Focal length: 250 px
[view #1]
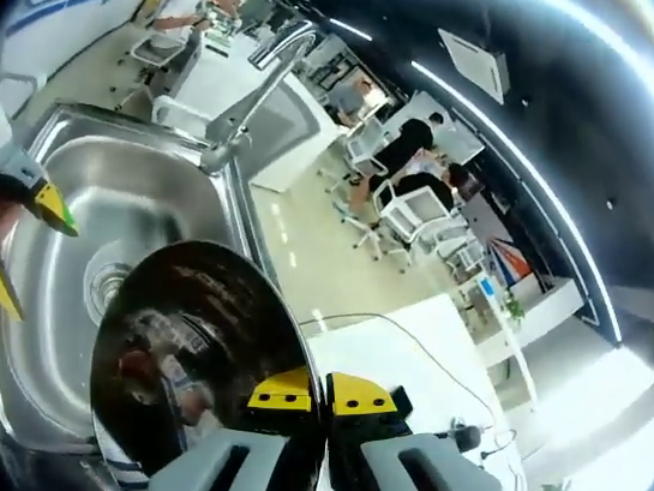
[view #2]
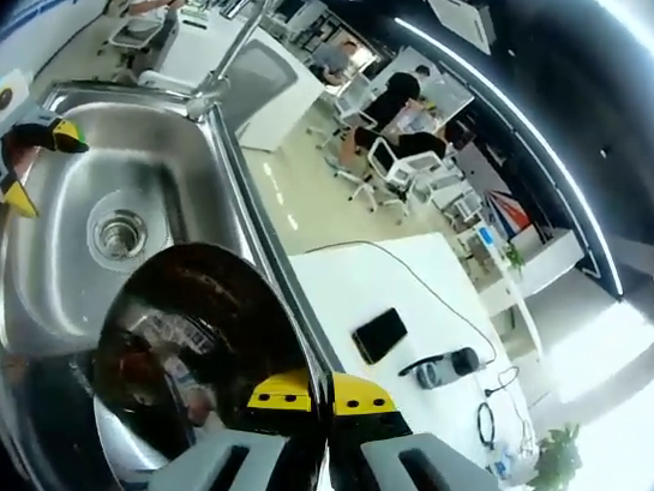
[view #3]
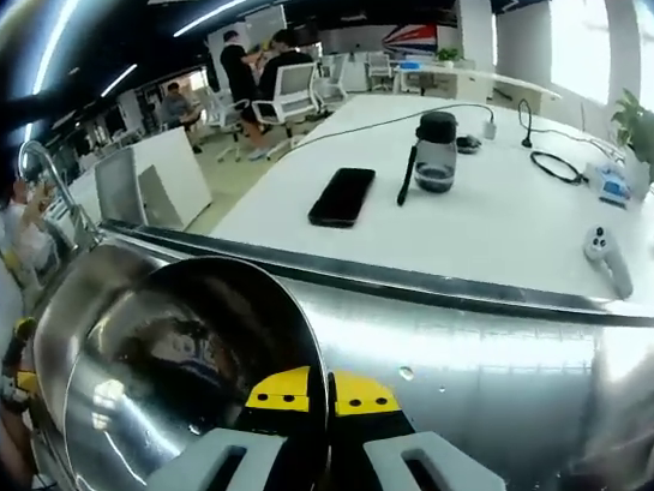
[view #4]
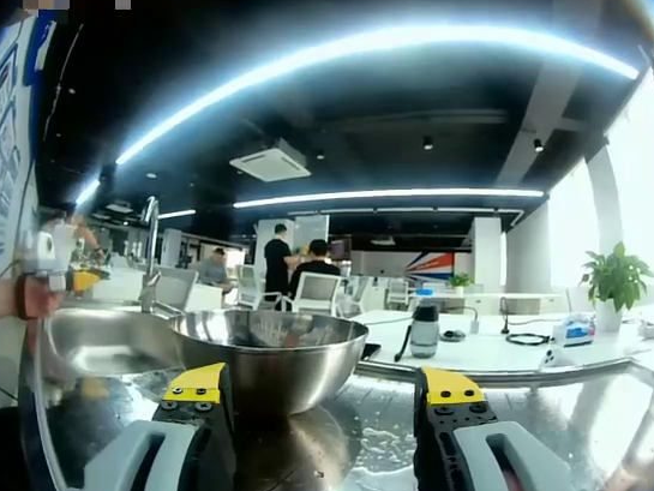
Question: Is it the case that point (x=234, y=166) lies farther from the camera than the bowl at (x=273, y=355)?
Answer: Yes

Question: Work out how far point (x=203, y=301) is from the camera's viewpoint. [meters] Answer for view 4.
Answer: About 1.9 m

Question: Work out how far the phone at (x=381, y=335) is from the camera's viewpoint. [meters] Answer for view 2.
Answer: About 0.5 m

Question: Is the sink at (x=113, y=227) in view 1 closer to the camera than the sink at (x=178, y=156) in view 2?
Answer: Yes

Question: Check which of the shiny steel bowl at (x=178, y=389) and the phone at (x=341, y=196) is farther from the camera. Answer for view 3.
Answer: The phone

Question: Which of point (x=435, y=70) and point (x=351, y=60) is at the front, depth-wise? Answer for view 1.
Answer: Point (x=435, y=70)

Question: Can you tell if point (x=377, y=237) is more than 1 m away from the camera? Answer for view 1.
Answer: Yes

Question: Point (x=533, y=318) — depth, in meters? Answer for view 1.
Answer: About 3.6 m

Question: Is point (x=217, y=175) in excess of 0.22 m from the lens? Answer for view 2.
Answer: Yes

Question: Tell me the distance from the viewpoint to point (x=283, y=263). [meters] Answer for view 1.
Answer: About 1.7 m

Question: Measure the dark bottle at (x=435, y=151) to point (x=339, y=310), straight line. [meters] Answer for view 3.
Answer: About 0.3 m

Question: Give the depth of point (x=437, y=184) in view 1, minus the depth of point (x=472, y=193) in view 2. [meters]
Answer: -2.7 m

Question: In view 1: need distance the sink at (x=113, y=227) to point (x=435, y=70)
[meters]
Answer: About 4.7 m

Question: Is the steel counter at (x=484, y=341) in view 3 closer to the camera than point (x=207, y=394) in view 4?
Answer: No

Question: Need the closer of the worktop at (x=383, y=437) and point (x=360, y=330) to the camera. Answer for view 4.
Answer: The worktop at (x=383, y=437)

